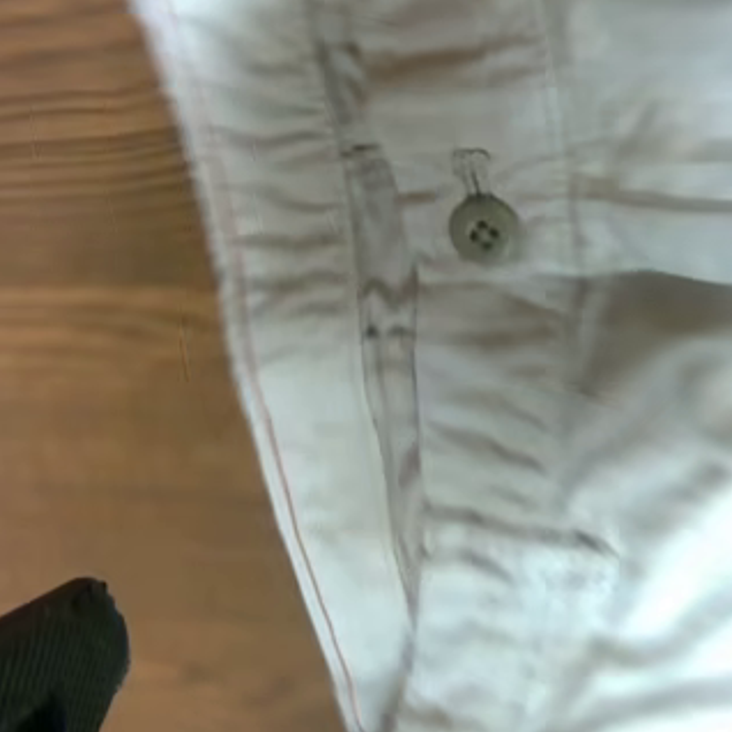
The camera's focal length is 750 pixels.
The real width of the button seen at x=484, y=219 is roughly 0.6 inches.
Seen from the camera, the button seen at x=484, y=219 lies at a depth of 7.2 inches.
